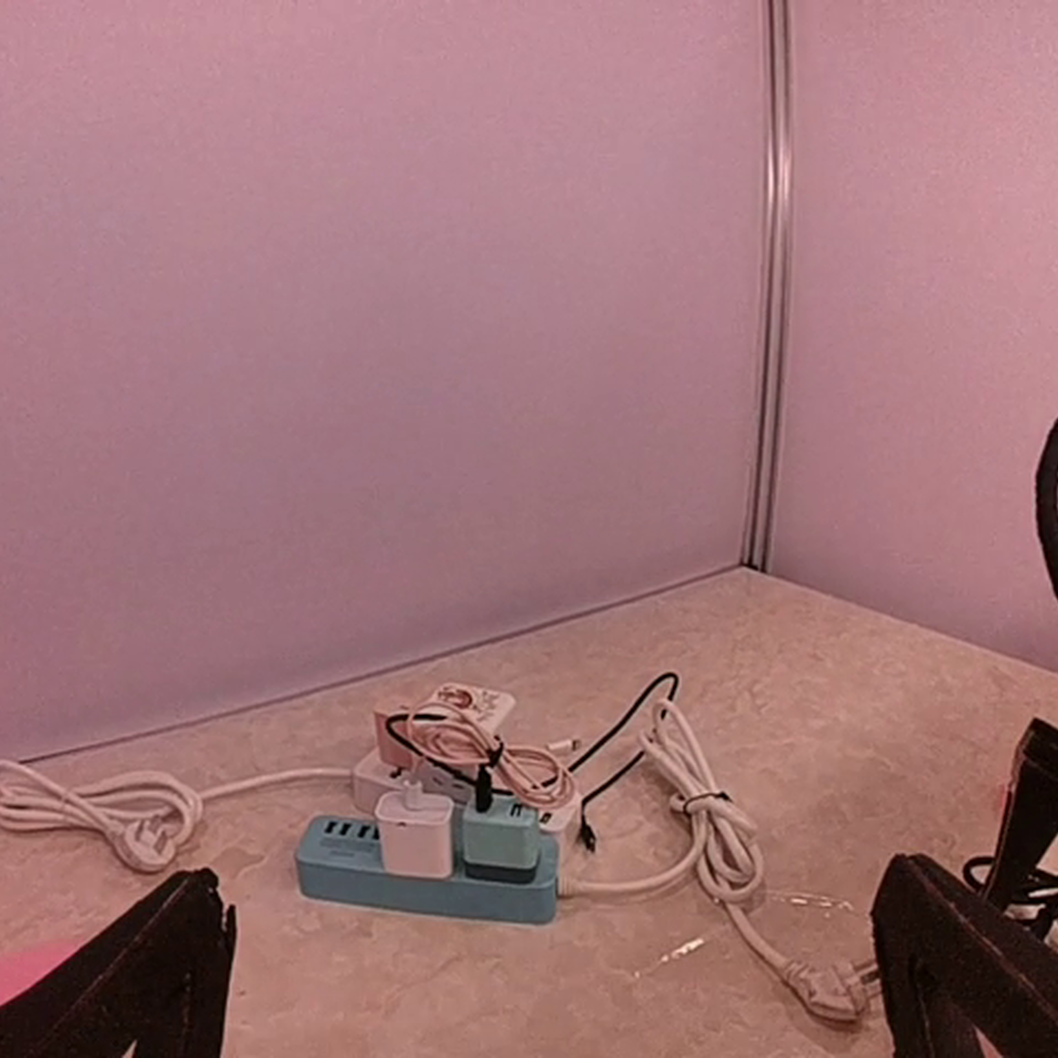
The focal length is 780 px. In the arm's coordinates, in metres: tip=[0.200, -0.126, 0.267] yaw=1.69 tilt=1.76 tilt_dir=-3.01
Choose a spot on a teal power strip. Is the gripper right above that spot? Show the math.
Teal power strip: pixel (340, 849)
Where the gripper would land: below the image
Offset right in the image: about -0.114 m
Offset up in the image: about 0.288 m
Image right, in the arm's axes = (cos(yaw), sin(yaw)) = (cos(1.69), sin(1.69)) = (-0.119, 0.993)
Image up, in the arm's axes = (-sin(yaw), cos(yaw)) = (-0.993, -0.119)
Move = offset right * image right + offset up * image up = -0.114 * (-0.119, 0.993) + 0.288 * (-0.993, -0.119) = (-0.272, -0.147) m
Target = tip + move = (0.200, -0.126) + (-0.272, -0.147) = (-0.072, -0.273) m
Distance to move = sqrt((-0.272)^2 + (-0.147)^2) = 0.309 m
Lined up (within 0.02 m)? 0.309 >= 0.02, so no
